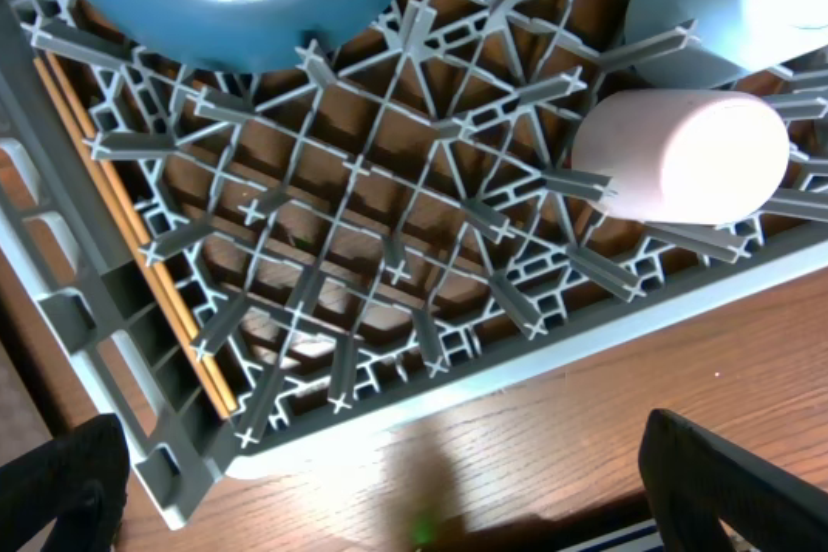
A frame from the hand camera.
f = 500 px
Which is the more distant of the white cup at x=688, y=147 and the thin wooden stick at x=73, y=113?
The thin wooden stick, it's more distant.
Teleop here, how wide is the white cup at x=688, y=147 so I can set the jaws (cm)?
Looks like 6.1cm.
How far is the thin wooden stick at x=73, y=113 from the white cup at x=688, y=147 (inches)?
I get 12.7in.
